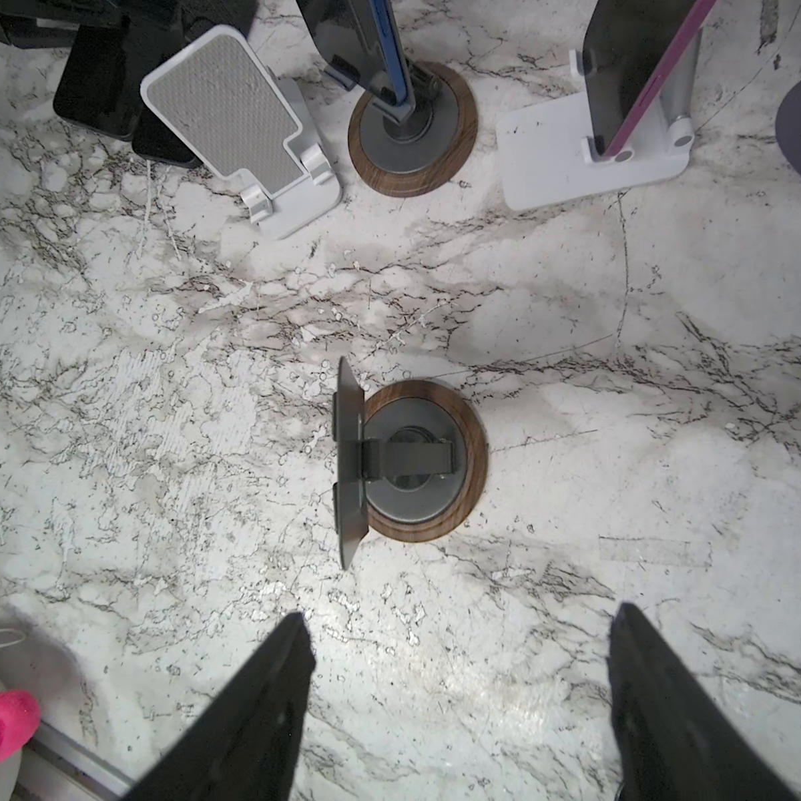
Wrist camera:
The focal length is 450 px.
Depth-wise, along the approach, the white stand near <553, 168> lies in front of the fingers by 25 cm.
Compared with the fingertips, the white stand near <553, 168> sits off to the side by 7 cm to the right.
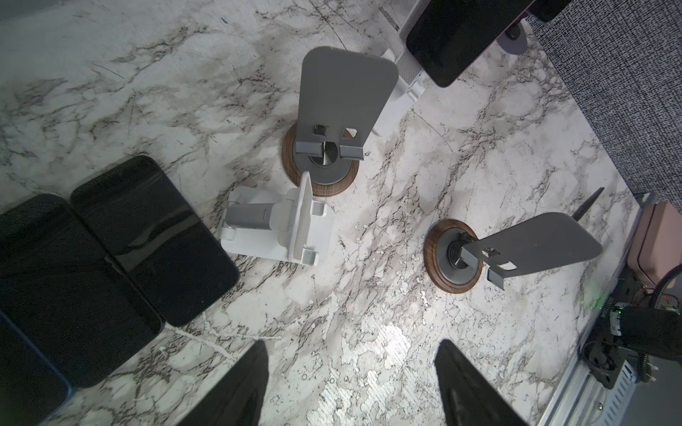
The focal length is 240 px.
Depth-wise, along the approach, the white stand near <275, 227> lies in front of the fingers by 11 cm.
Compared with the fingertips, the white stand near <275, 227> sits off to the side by 6 cm to the left.
